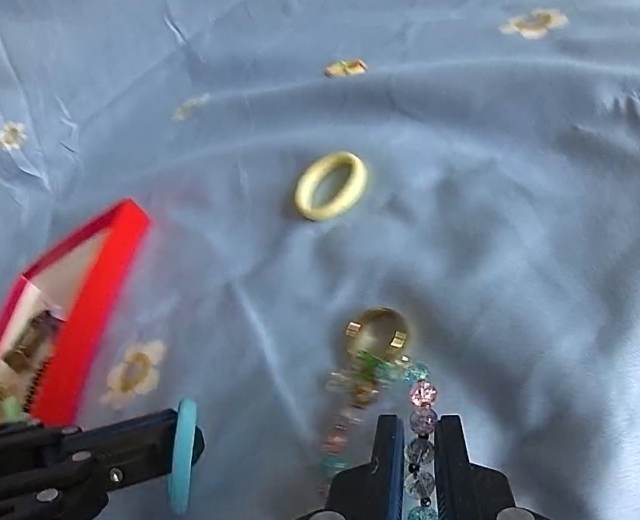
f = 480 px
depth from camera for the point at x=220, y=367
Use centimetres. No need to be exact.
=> 21 centimetres.
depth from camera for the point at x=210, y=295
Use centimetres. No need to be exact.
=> 25 centimetres.
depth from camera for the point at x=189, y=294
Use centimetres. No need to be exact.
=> 26 centimetres.
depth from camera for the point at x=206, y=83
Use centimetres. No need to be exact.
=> 48 centimetres.
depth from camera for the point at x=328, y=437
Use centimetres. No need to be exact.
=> 15 centimetres.
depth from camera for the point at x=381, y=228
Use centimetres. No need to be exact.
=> 21 centimetres.
